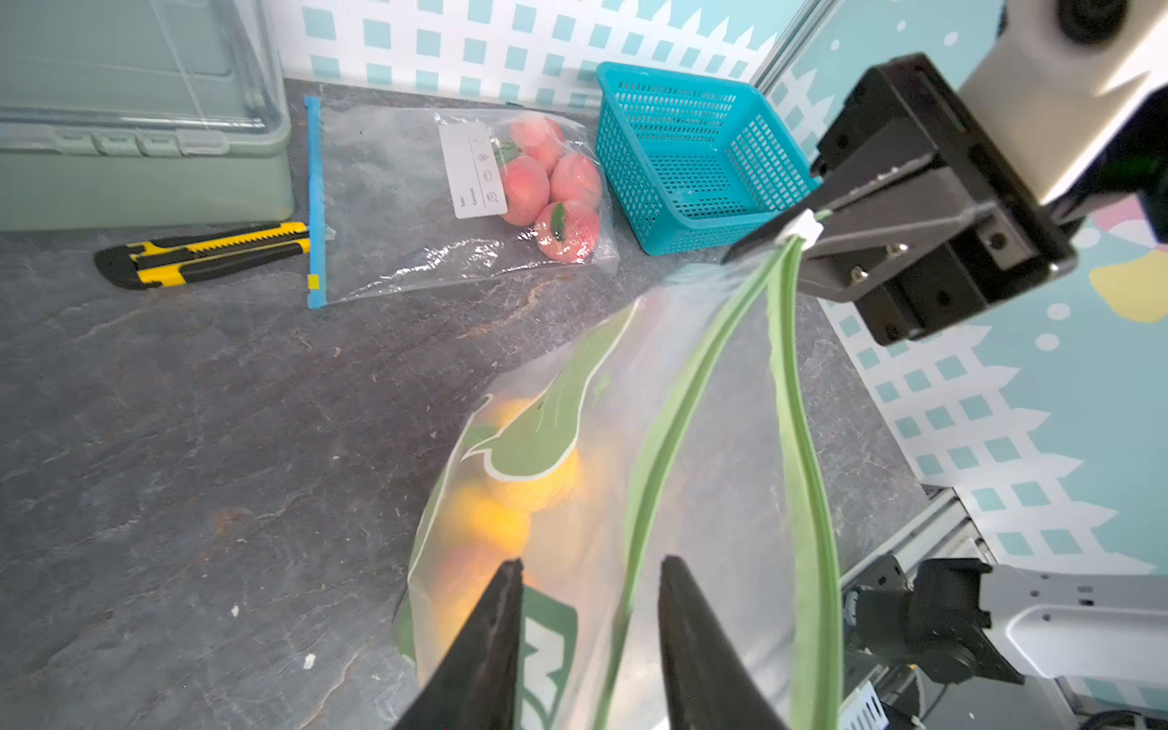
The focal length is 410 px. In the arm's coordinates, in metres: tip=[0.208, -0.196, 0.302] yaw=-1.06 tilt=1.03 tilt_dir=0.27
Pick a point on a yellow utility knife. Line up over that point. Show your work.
Yellow utility knife: at (168, 262)
Spot straight below the gripper: (457, 595)
Error right in the picture ≈ -0.262 m
Error up in the picture ≈ 0.221 m
Picture right, in the arm's axes = (cos(yaw), sin(yaw)) = (cos(-1.06), sin(-1.06)) = (0.489, -0.872)
Picture up, in the arm's axes = (-sin(yaw), cos(yaw)) = (0.872, 0.489)
Move = error right · picture right + error up · picture up = -0.262 · (0.489, -0.872) + 0.221 · (0.872, 0.489) = (0.065, 0.337) m
New position = tip + move = (0.208, -0.196) + (0.065, 0.337) = (0.273, 0.141) m
Length of the move = √(0.065² + 0.337²) = 0.343 m
Lined up to begin with (within 0.02 m)? 0.343 ≥ 0.02, so no
